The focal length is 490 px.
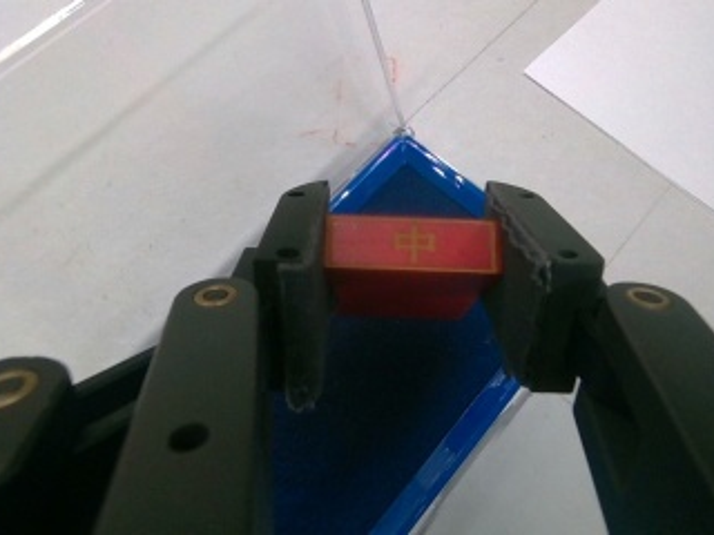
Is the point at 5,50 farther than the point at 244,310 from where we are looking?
Yes

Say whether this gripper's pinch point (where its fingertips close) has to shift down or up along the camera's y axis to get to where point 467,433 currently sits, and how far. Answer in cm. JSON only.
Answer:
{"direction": "down", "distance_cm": 5.1}

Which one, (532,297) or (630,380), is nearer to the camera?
(630,380)

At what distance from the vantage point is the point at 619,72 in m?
0.19

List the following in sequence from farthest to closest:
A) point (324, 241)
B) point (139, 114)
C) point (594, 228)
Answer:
point (139, 114) > point (594, 228) > point (324, 241)

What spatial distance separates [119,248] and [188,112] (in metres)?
0.06

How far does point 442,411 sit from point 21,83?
207 millimetres

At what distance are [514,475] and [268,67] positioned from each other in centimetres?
17.7

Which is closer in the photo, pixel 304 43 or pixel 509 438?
pixel 509 438

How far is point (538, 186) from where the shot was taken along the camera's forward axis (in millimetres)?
178

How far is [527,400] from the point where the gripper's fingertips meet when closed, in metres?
0.08

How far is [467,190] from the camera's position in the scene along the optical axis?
16.1 cm

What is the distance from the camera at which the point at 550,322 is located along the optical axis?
0.271ft

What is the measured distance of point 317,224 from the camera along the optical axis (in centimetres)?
9.4

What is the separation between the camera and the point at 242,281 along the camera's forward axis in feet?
0.27

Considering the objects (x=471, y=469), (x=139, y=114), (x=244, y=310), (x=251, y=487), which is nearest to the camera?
(x=251, y=487)

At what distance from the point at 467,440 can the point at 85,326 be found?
0.423 feet

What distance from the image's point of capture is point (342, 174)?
18.2 centimetres

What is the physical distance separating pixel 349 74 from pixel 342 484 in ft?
0.50

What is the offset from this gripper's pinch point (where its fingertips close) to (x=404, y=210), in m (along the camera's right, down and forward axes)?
(0.008, -0.014, 0.053)

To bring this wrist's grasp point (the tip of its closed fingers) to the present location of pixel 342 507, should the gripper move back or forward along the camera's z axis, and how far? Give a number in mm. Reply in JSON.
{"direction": "forward", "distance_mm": 24}

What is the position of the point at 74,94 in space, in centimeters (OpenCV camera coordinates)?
(-11.3, -6.9, 19.7)

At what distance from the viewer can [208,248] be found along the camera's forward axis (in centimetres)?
17.4

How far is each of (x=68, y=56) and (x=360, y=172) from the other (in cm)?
13.9

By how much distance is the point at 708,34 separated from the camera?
200 millimetres

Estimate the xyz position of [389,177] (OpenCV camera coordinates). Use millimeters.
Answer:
(11, -31, 164)

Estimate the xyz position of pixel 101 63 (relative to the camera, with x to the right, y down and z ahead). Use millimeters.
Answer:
(-105, -84, 202)
